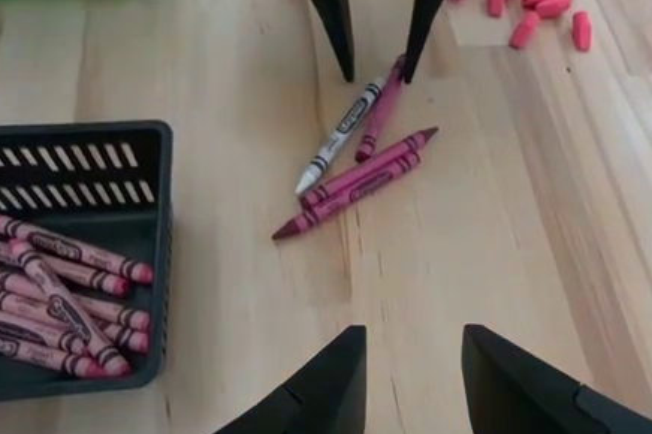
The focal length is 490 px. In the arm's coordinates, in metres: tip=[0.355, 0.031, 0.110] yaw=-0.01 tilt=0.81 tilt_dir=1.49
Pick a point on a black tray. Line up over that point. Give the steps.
Black tray: at (41, 148)
Where the gripper would land: (376, 416)
Gap right in the picture: about -0.149 m
Gap up in the picture: about 0.101 m
Picture right, in the arm's axes = (cos(yaw), sin(yaw)) = (cos(-0.01), sin(-0.01)) = (1.000, -0.010)
Picture up, in the arm's axes = (-sin(yaw), cos(yaw)) = (0.010, 1.000)
Move = gap right * picture right + gap up * picture up = -0.149 * (1.000, -0.010) + 0.101 * (0.010, 1.000) = (-0.148, 0.102) m
Target = tip + move = (0.355, 0.031) + (-0.148, 0.102) = (0.207, 0.133) m
Length of the move = sqrt((-0.148)^2 + 0.102^2) = 0.180 m
Lined up to begin with (within 0.02 m)? 0.180 >= 0.02, so no
